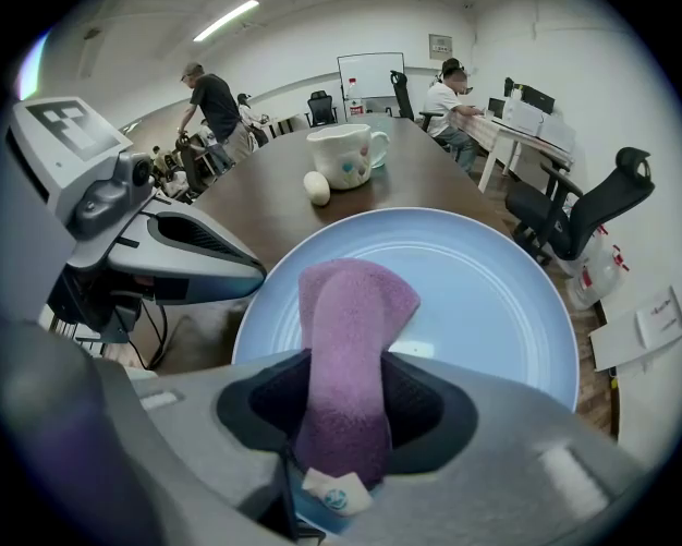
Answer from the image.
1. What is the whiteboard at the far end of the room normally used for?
Writing and drawing with markers
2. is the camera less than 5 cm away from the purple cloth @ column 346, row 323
No.
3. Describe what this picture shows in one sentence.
A gripper holds a purple cloth over a pale blue plate on a dark brown table, with a decorated mug and a small egg-shaped object beyond it and people in the office-like room behind.
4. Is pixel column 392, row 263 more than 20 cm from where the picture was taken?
No.
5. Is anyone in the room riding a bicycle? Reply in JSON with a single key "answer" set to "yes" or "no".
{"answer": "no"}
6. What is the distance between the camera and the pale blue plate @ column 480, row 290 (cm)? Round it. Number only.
12
